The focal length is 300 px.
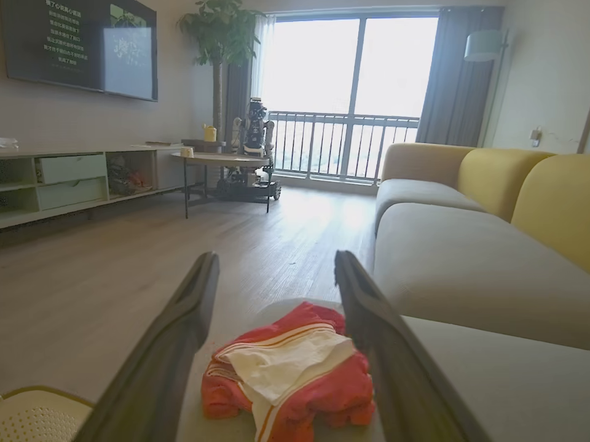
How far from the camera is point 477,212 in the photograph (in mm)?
1572

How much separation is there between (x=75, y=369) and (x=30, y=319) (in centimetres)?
36.6

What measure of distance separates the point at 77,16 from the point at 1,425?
237.7 centimetres

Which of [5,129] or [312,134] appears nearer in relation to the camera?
[5,129]

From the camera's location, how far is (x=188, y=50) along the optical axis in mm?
3130

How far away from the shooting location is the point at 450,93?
346.5 cm

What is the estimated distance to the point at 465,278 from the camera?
73.9 cm

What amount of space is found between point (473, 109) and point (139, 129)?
343.4cm

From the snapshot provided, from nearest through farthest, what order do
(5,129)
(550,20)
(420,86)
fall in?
(5,129)
(550,20)
(420,86)

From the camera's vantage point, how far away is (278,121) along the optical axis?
167.86 inches

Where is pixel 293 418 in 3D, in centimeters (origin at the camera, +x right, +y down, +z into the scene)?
(-0.1, 17.8, 26.1)

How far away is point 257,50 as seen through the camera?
3865mm

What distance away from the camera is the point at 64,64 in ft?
6.003

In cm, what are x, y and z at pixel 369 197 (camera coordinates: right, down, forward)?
(88.8, -27.5, 371.1)

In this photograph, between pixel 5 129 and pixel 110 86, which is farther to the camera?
pixel 110 86

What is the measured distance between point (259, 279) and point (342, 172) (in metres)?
2.987

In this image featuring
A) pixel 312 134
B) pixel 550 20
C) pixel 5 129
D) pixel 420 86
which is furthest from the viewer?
pixel 312 134

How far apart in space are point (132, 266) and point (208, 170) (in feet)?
6.365

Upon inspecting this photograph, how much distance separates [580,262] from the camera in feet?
3.246

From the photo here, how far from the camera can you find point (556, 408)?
1.100 ft

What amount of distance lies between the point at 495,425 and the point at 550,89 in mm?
2473

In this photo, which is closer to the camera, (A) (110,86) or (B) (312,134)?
(A) (110,86)

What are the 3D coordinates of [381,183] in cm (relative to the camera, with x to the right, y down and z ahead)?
(77.9, -33.3, 278.1)
